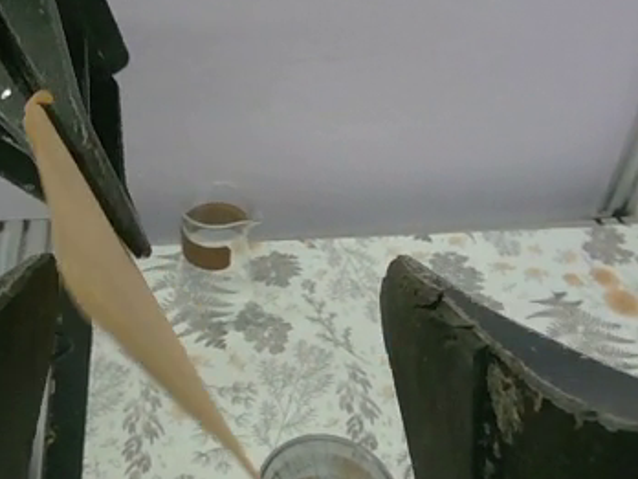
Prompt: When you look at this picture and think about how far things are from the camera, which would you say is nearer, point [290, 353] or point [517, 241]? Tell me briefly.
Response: Weighing point [290, 353] against point [517, 241] for camera distance, the nearer is point [290, 353].

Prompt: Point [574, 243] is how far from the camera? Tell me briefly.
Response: From the lens, point [574, 243] is about 91.5 cm away.

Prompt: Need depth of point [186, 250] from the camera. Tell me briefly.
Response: Point [186, 250] is at a depth of 70.6 cm.

